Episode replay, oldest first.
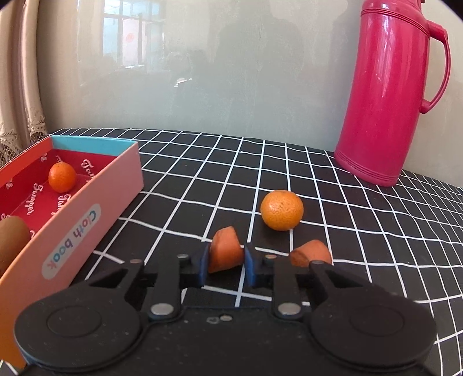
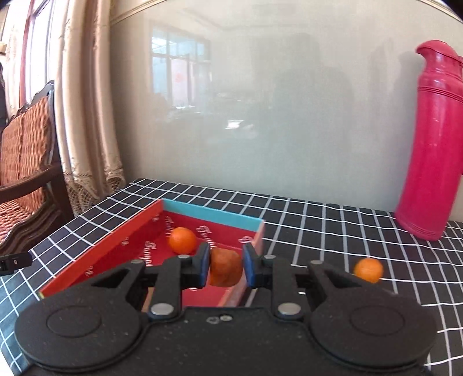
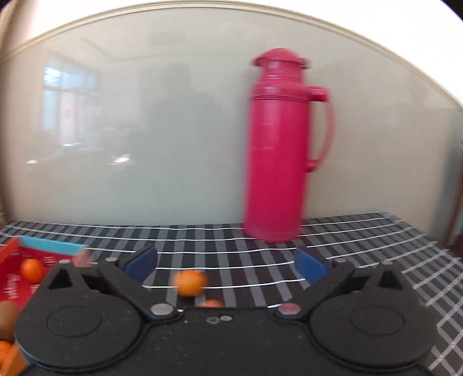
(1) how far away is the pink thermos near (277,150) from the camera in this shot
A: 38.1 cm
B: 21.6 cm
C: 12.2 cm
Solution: A
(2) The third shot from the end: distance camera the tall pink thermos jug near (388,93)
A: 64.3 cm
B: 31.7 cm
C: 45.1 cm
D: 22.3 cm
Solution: D
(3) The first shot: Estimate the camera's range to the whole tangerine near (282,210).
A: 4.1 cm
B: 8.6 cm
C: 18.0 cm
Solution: C
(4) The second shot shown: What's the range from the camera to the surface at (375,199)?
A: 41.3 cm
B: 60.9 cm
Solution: A
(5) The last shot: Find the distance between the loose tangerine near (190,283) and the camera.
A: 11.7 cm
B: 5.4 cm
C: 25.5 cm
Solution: C
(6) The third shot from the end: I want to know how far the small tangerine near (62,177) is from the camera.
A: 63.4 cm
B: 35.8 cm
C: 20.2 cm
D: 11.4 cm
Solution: C
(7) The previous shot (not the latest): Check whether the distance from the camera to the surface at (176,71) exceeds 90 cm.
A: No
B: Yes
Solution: A
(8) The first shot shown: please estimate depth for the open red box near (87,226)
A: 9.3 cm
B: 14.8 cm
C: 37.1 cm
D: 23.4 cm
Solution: B
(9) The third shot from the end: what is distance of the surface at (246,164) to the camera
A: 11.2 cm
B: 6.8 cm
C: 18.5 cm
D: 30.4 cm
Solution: D
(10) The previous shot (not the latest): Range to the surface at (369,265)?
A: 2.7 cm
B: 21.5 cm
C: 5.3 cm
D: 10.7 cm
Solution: B
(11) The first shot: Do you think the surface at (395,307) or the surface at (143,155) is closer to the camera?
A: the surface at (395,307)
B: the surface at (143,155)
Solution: A
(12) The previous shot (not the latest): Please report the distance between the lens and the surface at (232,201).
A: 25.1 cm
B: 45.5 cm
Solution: B
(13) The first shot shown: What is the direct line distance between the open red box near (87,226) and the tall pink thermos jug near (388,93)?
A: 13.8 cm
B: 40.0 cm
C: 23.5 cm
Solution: B
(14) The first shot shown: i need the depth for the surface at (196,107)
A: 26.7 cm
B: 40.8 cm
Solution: B
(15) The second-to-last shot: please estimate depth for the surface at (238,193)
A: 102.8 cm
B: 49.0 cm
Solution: B
